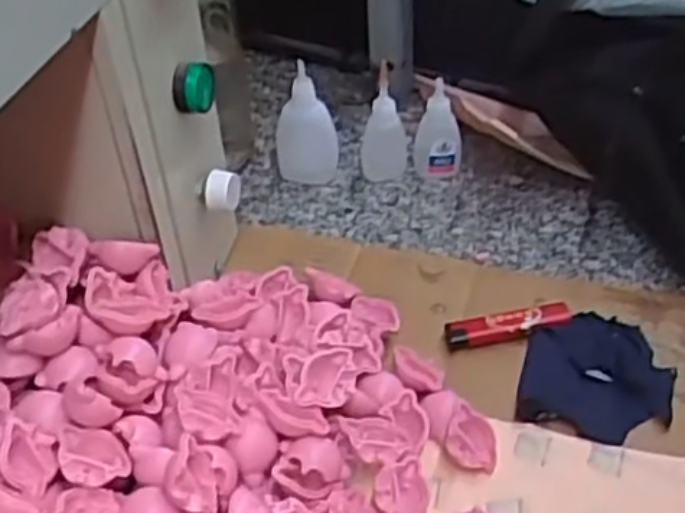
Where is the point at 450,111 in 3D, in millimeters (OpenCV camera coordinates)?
(75, -101, 654)

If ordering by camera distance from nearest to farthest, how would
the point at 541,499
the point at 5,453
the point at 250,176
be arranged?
the point at 5,453 < the point at 541,499 < the point at 250,176

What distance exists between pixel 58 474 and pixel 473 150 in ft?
1.291

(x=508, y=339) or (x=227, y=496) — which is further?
(x=508, y=339)

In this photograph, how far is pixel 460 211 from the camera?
657 millimetres

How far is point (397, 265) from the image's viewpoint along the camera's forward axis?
617 mm

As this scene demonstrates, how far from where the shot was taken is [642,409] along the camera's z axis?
1.660ft

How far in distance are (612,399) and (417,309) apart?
0.421ft

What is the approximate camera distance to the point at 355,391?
49.1 cm

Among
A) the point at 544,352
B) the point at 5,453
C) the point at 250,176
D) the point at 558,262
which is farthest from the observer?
the point at 250,176

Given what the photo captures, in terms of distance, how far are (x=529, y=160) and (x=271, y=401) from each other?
0.299 m

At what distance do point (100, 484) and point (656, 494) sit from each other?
10.67 inches

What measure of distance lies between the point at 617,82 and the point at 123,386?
1.199ft

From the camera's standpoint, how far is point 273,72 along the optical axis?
80.5cm

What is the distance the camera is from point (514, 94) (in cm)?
72.3

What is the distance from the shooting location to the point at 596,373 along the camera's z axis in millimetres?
519

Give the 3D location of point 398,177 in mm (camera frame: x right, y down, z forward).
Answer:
(41, -57, 687)

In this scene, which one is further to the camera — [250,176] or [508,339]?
[250,176]

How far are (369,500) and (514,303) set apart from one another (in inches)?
6.57

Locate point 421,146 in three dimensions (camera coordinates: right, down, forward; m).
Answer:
(0.057, -0.080, 0.678)

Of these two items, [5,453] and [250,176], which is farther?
[250,176]

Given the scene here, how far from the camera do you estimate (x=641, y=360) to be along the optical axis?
1.699ft

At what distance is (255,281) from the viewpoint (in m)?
0.573
